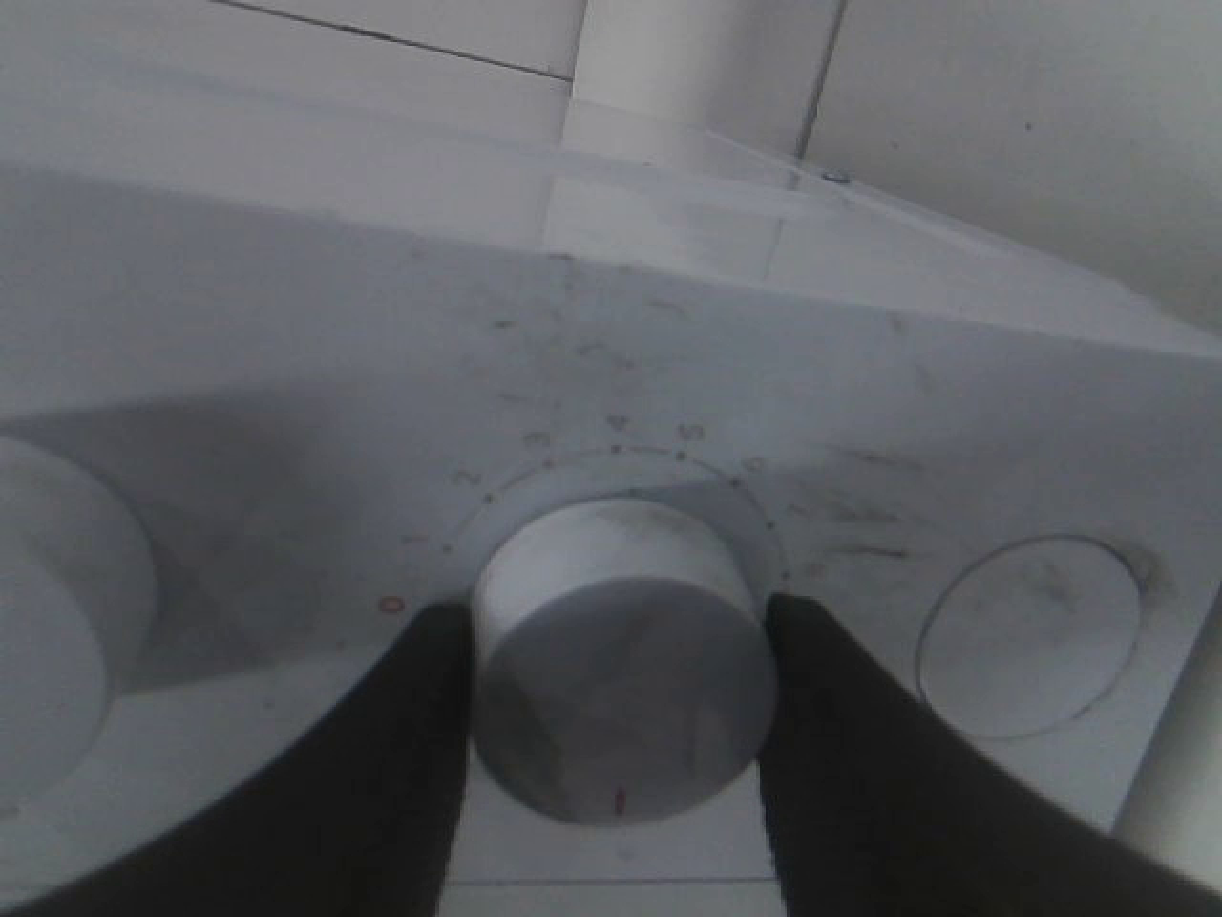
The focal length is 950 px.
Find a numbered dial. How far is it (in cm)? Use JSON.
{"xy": [621, 575], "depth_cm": 10.3}
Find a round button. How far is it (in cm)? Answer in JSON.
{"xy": [1043, 640], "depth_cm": 14.0}
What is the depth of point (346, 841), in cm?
6.8
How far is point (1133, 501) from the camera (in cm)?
13.4
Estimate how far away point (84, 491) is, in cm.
10.3
